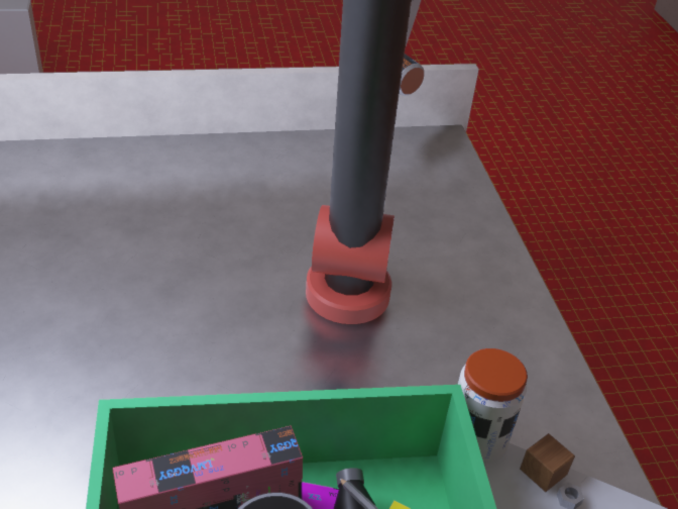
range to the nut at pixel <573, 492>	0.995 m
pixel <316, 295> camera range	1.181 m
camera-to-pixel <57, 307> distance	1.172 m
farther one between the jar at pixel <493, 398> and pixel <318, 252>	pixel <318, 252>
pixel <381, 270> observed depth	1.128 m
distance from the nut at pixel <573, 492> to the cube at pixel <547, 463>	0.052 m
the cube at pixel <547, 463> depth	0.982 m
